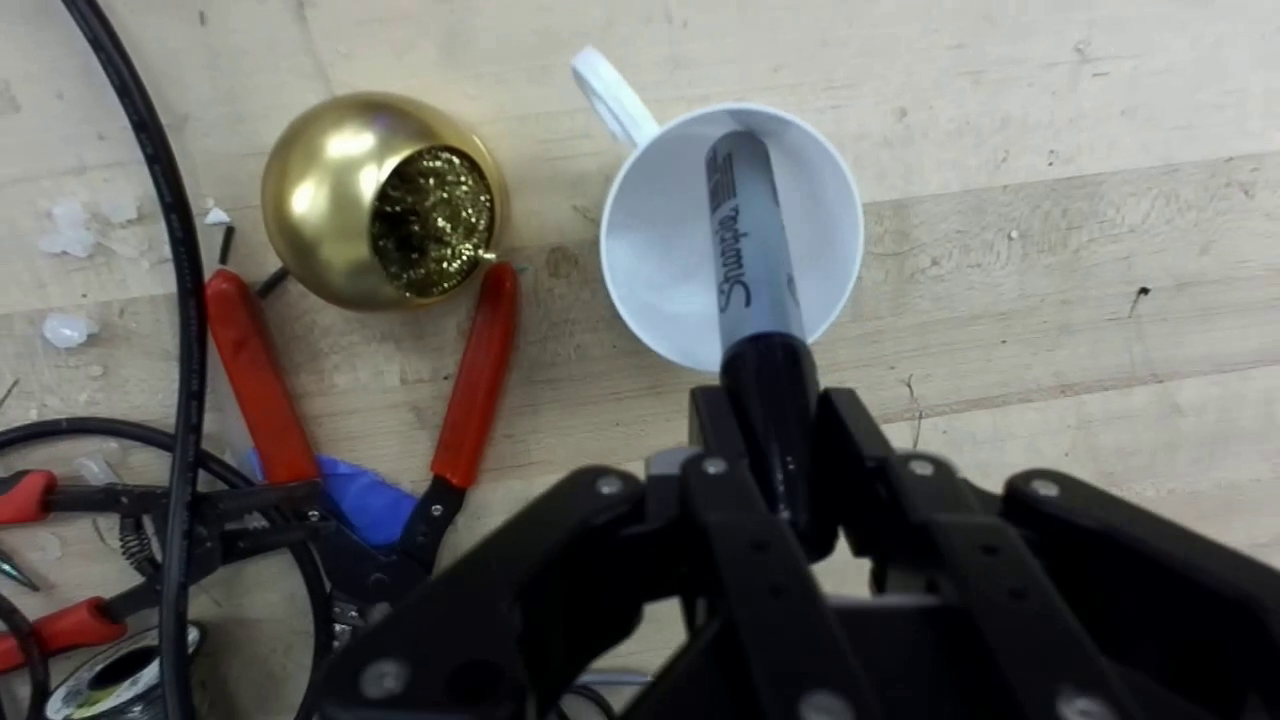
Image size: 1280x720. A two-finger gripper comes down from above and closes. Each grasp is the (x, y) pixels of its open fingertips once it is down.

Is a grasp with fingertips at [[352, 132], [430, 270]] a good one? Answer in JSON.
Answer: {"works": false, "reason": "too_narrow"}

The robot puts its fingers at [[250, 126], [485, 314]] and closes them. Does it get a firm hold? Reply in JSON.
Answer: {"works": true}

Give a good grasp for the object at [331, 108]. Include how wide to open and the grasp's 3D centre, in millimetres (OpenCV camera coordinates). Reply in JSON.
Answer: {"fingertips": [[339, 58], [434, 332]], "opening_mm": 86, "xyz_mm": [-80, -50, 229]}

